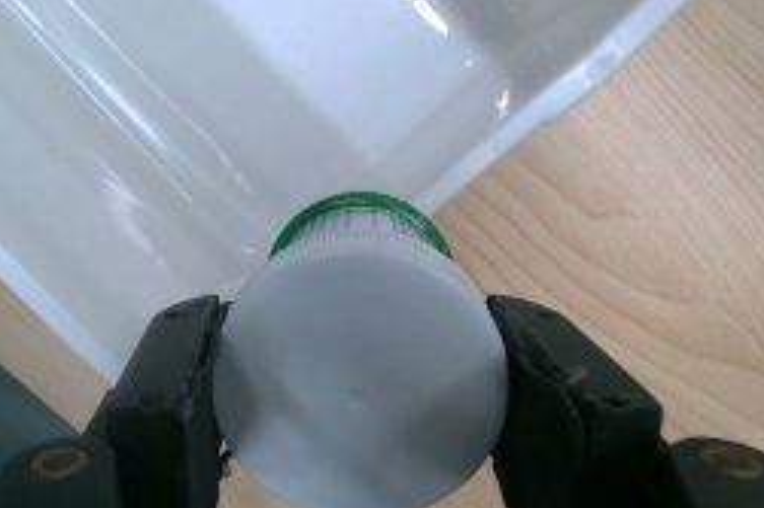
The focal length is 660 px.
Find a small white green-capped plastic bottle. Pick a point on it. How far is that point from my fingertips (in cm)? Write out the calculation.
Where the fingertips would meet: pixel (352, 351), depth ≈ 11.2 cm
Small white green-capped plastic bottle: pixel (360, 366), depth ≈ 7.7 cm
Ahead = object depth - fingertip depth = 7.7 - 11.2 = -3.5 cm
Right of the fingertips ≈ -0.2 cm
Down from the fingertips ≈ 0.0 cm
Distance = sqrt(ahead^2 + right^2 + down^2) = sqrt((-3.5)^2 + (-0.2)^2 + 0.0^2) = 3.5 cm
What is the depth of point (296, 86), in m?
0.27
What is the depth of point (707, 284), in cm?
27.7
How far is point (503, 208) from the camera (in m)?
0.28
